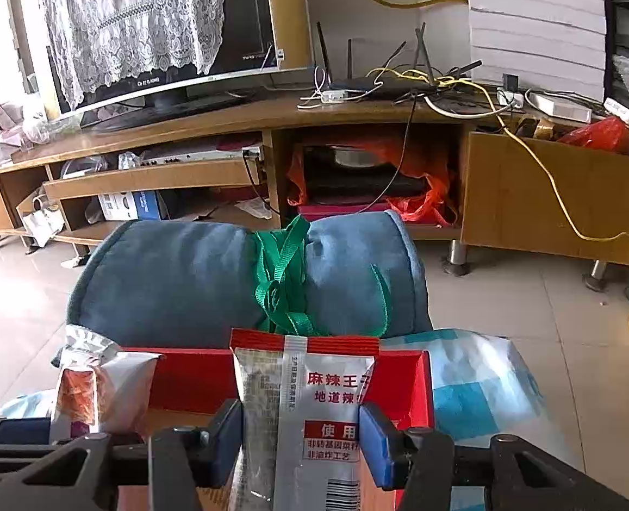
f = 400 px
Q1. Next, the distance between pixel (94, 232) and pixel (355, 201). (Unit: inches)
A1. Approximately 29.7 inches

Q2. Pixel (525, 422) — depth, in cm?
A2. Approximately 27.2 centimeters

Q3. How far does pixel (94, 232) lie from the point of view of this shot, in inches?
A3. Approximately 41.8 inches

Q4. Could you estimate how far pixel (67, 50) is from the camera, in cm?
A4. Approximately 94.5 centimeters

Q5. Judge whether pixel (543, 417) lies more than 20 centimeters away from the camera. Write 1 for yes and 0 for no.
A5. 1

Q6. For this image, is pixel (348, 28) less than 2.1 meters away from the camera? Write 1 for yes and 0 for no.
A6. 1

